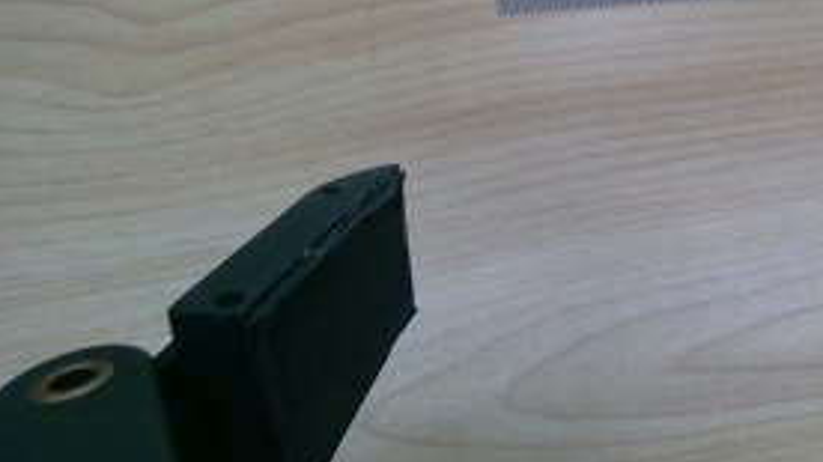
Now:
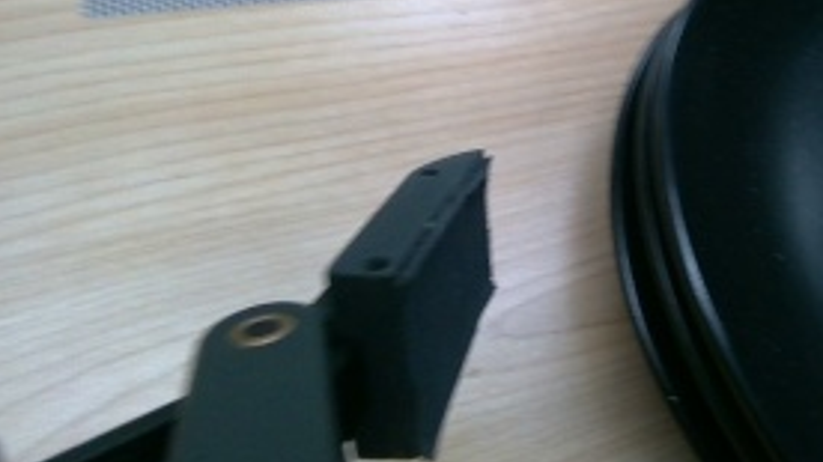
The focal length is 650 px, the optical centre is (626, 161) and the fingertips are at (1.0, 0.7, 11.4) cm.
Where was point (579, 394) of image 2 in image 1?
out of view
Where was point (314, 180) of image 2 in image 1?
[700, 167]
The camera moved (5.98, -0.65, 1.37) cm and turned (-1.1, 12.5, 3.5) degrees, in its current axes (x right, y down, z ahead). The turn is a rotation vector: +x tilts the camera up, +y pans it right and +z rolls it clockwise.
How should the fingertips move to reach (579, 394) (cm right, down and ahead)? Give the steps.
In image 1: out of view, so can't triangulate
Estimated depth ≈ 15.1 cm
Right of the camera = (x - centre x) · depth / focal length = (579 - 626) · 15.1 / 650 = -1.1 cm
Down from the camera = (y - centre y) · depth / focal length = (394 - 161) · 15.1 / 650 = 5.4 cm
Offset = (right, down, depth) - fingertips = (-1.1, 5.4, 15.1) - (1.0, 0.7, 11.4) = (-2.1, 4.7, 3.7) cm
Between the fingers? no
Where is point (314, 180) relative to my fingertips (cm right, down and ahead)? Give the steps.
In image 1: (700, 167)
Lens distortion: small
Without the rotation = (700, 167) rotated by (1.1, -12.5, -3.5) degrees = (558, 154)
Disparity in x = 558 - 314 = 244 px
Pixels from centre = 558 - 626 = -68 px
Depth = (focal length · move right - pixels from centre · move ahead) / disparity = (650 · 5.98 - (-68) · 1.37) / 244 = (3887 - (-93.16)) / 244 = 3980.16 / 244 = 16.3 cm
Right of the camera = (x - centre x) · depth / focal length = (314 - 626) · 16.3 / 650 = -7.8 cm
Down from the camera = (y - centre y) · depth / focal length = (180 - 161) · 16.3 / 650 = 0.5 cm
Offset = (right, down, depth) - fingertips = (-7.8, 0.5, 16.3) - (1.0, 0.7, 11.4) = (-8.8, -0.2, 4.9) cm
Between the fingers? no
